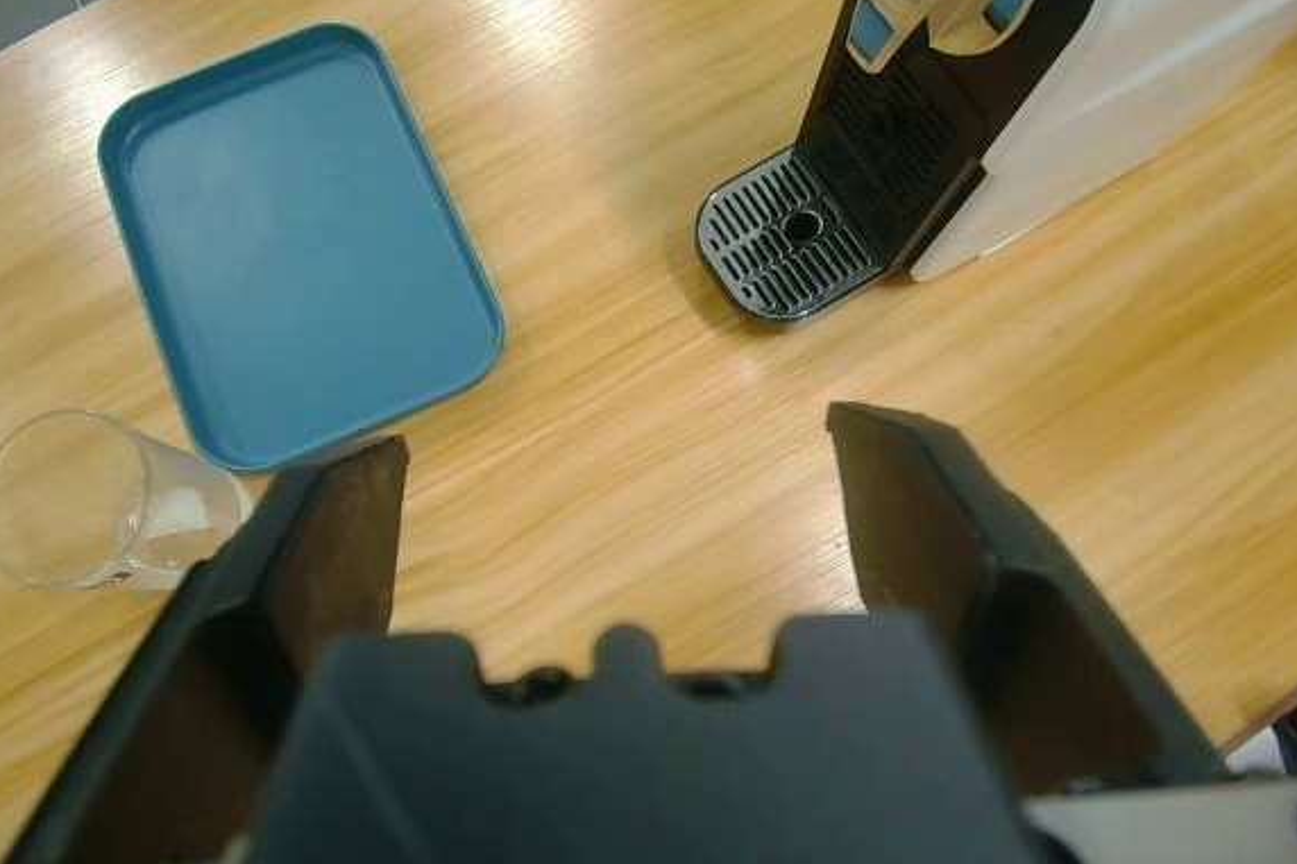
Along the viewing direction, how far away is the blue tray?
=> approximately 36.7 cm
